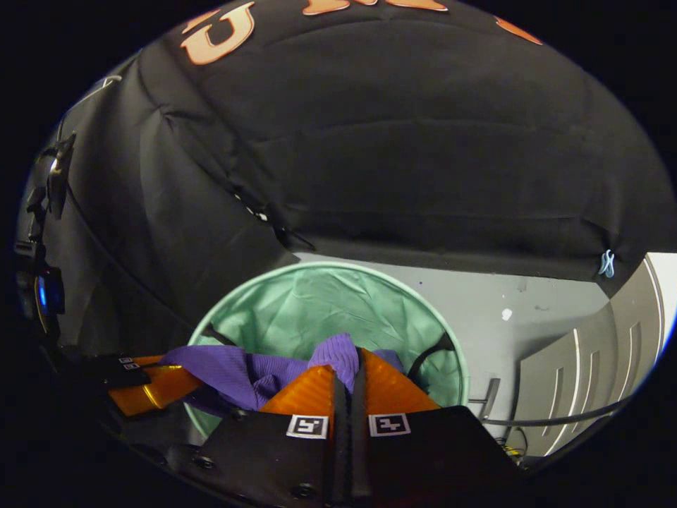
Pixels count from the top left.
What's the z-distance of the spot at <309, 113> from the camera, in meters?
Approximately 0.576 m

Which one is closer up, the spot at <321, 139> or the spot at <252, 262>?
The spot at <321, 139>

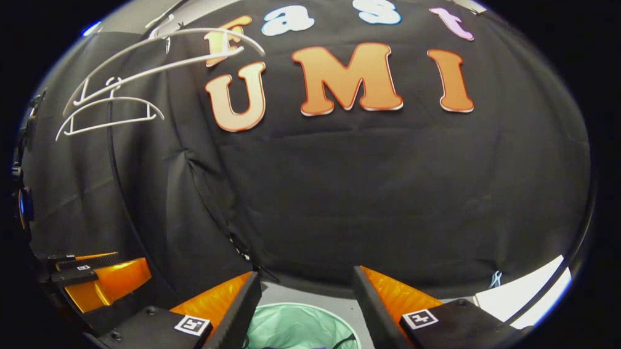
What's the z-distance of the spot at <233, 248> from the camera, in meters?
Approximately 1.029 m

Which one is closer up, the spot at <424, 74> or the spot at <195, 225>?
The spot at <424, 74>

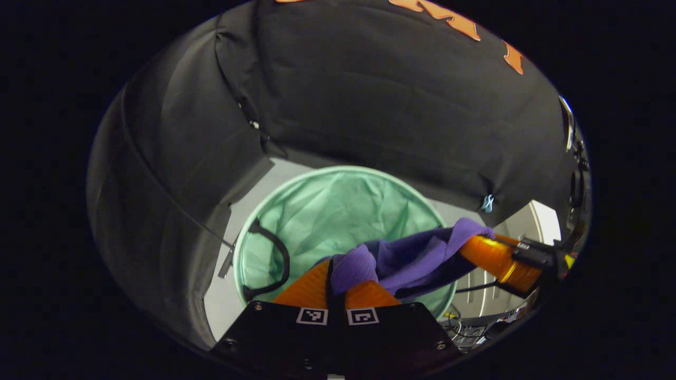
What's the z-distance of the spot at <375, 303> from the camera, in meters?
Approximately 0.077 m

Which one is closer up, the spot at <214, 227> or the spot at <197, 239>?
The spot at <197, 239>

